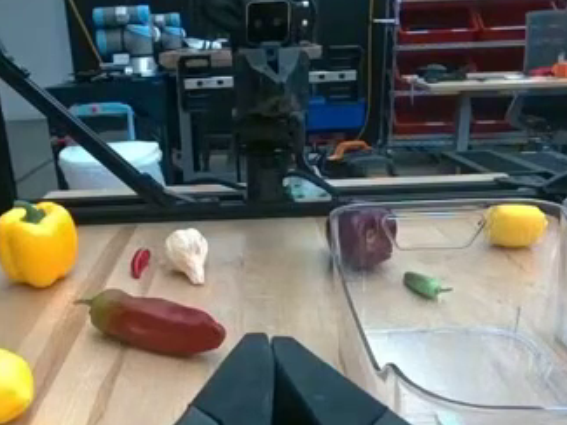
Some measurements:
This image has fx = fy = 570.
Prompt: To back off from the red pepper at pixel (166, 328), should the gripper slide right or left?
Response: right

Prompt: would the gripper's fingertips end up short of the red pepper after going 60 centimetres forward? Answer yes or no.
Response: no

